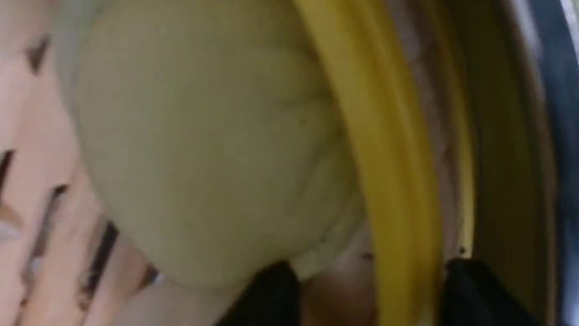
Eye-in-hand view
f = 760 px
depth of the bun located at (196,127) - 12.1 centimeters
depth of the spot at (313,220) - 12.1 centimeters
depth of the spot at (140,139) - 12.3 centimeters
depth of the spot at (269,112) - 11.8 centimeters
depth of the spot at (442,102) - 13.0 centimeters
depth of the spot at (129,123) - 12.3 centimeters
